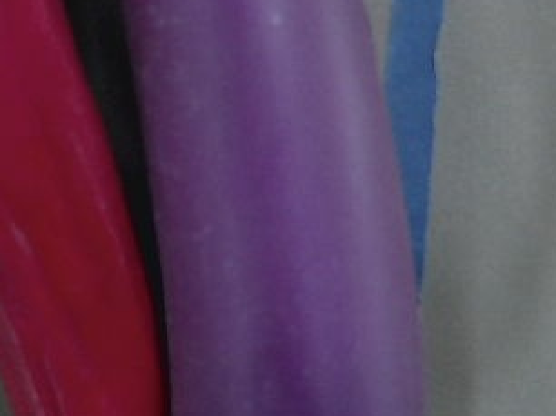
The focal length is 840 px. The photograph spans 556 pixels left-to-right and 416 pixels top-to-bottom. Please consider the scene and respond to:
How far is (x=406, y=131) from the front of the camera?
0.16 m

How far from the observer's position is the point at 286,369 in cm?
12.3

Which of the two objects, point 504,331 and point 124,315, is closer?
point 124,315

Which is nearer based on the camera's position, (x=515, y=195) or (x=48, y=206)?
(x=48, y=206)

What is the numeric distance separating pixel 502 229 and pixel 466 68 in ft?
0.10

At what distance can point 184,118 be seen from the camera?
12.2 centimetres

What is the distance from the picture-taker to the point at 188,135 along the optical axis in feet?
0.40

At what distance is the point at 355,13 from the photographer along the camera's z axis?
0.13m

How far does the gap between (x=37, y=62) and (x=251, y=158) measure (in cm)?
3.6

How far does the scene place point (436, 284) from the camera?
0.16 m

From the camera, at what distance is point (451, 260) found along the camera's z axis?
0.16 meters

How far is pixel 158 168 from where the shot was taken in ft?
0.42

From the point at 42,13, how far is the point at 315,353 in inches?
2.54

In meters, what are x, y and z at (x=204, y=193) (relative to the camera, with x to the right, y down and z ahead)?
(-0.011, -0.002, 0.122)

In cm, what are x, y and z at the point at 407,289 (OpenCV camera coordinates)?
(1.9, 1.2, 12.9)

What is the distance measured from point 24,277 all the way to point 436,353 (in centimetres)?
7.8

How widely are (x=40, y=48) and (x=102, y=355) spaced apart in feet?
0.16

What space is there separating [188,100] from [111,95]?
0.106 feet

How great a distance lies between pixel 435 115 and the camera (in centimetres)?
15.9

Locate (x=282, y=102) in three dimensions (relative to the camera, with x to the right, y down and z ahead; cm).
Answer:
(0.1, -1.5, 11.9)

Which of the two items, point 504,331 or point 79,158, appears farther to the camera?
point 504,331
